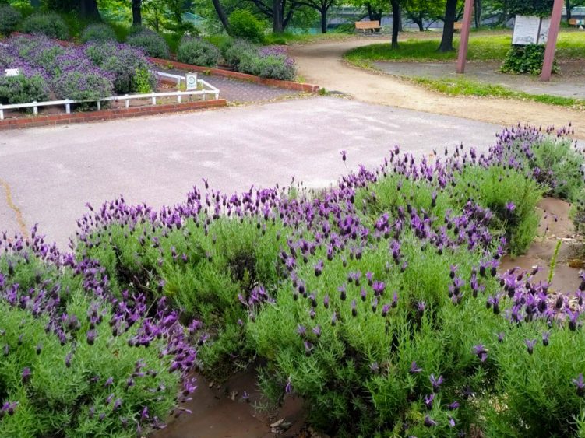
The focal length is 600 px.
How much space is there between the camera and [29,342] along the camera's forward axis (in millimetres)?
2796

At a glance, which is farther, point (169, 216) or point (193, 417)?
point (169, 216)

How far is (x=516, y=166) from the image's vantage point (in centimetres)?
619

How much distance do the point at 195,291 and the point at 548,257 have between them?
3.52 metres

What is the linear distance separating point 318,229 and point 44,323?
2.00 meters

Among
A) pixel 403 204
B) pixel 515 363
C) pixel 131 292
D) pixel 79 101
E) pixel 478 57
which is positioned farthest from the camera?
pixel 478 57

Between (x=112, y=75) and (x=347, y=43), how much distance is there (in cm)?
2209

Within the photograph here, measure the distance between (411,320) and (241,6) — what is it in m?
43.5

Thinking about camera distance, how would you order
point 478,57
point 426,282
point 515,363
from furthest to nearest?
point 478,57 → point 426,282 → point 515,363

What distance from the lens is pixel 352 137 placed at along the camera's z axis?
11.3 meters

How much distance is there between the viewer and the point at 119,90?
1573cm

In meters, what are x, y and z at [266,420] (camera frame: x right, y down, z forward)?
(-0.15, 1.13, 3.34)

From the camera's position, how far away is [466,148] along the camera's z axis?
10.4m

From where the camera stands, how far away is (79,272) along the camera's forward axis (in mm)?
3930

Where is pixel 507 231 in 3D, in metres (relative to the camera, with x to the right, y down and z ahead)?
(1.97, 0.11, 5.55)

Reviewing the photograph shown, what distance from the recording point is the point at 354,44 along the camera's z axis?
33.3 m

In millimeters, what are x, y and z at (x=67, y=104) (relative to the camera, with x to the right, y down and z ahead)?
(-4962, -2524, 12993)

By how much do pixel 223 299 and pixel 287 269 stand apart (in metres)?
0.43

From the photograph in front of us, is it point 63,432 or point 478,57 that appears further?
point 478,57

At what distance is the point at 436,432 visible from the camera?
2.57 meters

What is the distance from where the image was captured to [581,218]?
18.4ft

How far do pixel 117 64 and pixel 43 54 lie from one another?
136 inches

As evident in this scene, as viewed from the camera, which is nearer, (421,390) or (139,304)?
(421,390)
